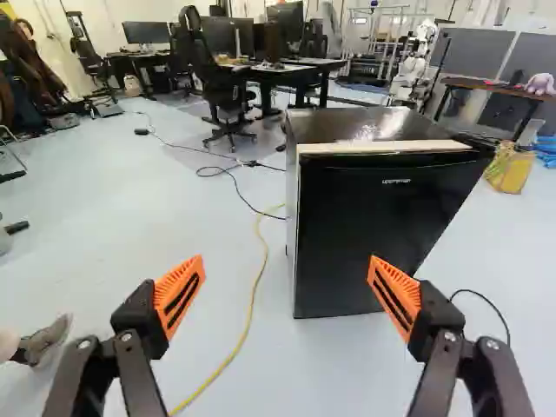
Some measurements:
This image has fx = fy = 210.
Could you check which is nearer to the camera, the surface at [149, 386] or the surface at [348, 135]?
The surface at [149, 386]
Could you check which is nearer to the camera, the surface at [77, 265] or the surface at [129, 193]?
The surface at [77, 265]
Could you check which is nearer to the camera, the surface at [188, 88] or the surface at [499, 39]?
The surface at [499, 39]
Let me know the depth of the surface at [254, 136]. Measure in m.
2.56m
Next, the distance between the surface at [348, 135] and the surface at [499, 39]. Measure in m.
3.25m
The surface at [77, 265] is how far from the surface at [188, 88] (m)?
4.67m
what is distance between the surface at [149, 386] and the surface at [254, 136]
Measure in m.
2.71m
